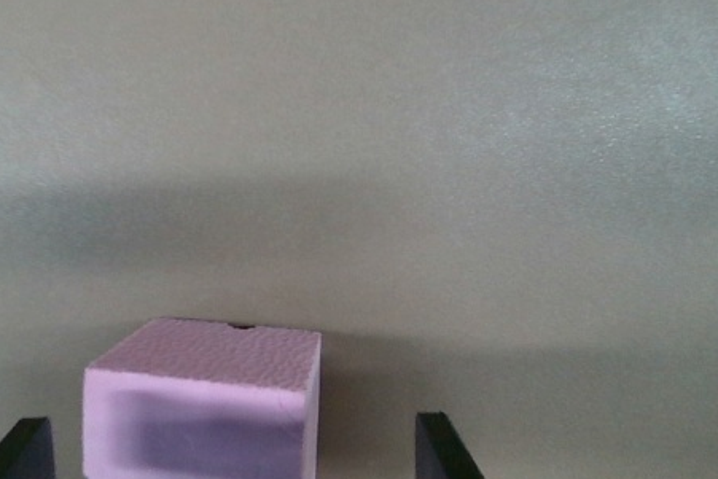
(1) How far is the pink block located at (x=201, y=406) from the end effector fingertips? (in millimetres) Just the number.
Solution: 16
